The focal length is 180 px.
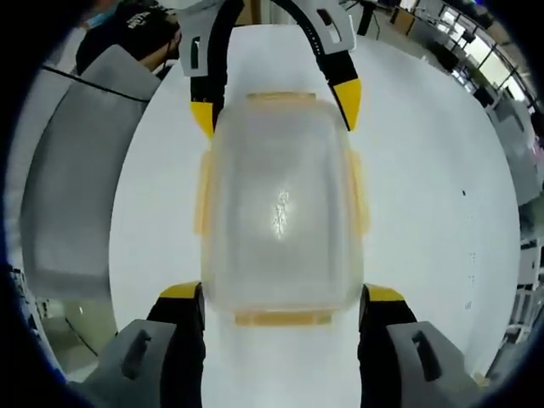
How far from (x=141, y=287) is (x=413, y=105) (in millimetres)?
533

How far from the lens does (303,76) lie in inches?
9.32

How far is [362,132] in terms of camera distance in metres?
0.211

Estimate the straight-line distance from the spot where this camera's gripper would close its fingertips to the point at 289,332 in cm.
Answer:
8.3

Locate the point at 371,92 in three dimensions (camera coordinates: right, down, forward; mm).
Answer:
(160, -198, 233)

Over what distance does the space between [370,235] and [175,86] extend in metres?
0.400

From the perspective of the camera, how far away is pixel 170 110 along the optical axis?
225 millimetres

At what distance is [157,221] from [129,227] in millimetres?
56

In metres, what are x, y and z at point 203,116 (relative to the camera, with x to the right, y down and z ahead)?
(-0.065, -0.078, 0.132)

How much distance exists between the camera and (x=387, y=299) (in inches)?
2.95

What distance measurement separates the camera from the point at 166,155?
0.205m

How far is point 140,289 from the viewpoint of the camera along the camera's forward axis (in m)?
0.163

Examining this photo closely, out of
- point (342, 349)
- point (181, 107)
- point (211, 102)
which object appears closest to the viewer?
point (211, 102)

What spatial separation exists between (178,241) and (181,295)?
120mm

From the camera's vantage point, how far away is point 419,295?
16.0 centimetres

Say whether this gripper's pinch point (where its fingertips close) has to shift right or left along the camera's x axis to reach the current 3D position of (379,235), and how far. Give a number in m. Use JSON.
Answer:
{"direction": "right", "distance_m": 0.103}

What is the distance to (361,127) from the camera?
8.35 inches

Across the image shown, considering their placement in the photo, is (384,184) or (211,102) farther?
(384,184)

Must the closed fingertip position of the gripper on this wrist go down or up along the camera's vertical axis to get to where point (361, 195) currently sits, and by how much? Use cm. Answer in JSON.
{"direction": "up", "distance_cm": 6.9}

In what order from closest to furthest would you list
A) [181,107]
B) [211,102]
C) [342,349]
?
[211,102] → [342,349] → [181,107]

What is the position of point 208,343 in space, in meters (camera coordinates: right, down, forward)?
(-0.081, 0.157, 0.151)

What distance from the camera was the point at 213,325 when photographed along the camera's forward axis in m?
0.157

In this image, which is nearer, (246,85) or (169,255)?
(169,255)

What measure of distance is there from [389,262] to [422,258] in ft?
0.194

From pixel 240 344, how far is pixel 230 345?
0.012 meters

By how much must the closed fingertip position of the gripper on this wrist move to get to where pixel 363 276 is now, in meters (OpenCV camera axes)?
(0.079, 0.019, 0.040)

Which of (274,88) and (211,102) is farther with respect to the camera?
(274,88)
